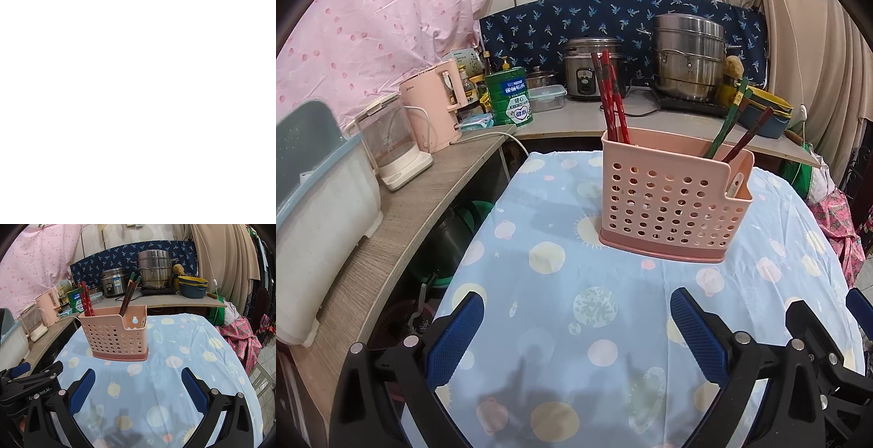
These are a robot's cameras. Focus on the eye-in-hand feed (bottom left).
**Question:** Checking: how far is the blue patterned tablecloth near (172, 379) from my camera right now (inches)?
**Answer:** 9.4 inches

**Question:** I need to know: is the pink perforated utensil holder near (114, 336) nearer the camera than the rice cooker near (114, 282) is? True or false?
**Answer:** true

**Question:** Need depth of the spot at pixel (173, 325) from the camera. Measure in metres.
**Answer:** 0.433 metres

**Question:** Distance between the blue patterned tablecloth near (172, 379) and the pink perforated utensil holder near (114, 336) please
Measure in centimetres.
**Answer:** 18.1 centimetres

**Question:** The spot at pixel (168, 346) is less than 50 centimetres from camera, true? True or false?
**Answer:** true

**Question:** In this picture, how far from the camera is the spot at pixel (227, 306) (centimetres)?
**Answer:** 66.0 centimetres

